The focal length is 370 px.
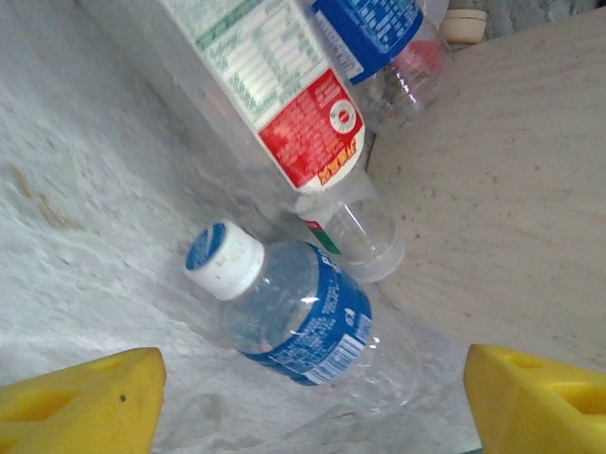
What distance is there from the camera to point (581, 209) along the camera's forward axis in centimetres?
14.8

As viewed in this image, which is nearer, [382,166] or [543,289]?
[543,289]

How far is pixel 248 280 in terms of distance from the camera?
16.0 cm

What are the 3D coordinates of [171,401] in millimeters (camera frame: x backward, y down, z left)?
(-199, 94, 73)

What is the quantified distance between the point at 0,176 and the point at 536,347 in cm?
23.4

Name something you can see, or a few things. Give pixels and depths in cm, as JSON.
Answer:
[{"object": "bin wall", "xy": [502, 189], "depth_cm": 17.6}, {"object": "red-labelled bottle", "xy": [284, 95], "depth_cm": 13.7}]

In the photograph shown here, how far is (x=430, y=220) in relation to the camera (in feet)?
0.691

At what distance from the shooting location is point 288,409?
0.251 m

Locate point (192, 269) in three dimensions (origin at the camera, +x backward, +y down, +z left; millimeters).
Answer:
(-157, 18, 49)

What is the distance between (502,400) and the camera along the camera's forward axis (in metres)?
0.076

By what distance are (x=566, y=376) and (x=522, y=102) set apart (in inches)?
5.51

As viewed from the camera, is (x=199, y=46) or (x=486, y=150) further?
(x=486, y=150)

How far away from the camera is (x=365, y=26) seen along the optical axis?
0.527ft

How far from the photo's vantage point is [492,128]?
181 millimetres

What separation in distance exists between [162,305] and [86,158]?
0.078 meters

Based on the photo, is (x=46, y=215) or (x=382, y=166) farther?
(x=382, y=166)

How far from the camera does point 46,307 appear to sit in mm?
157

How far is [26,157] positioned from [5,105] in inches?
0.77
